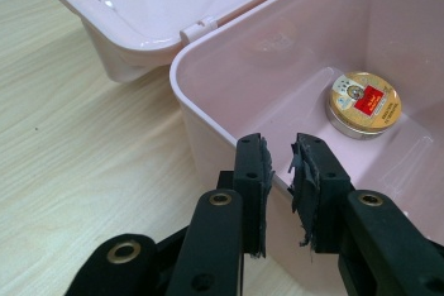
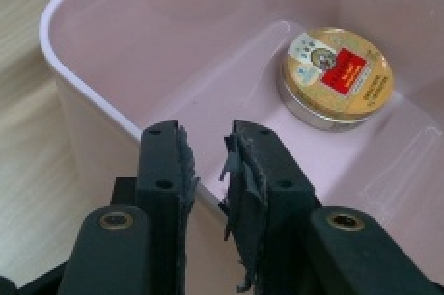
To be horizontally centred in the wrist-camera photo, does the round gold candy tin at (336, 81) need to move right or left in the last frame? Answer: Left
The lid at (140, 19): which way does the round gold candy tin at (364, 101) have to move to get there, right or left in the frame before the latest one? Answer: Left
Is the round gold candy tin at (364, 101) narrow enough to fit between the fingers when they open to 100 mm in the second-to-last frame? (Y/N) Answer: Y
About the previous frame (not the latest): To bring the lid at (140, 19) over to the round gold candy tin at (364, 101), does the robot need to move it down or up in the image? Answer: Down
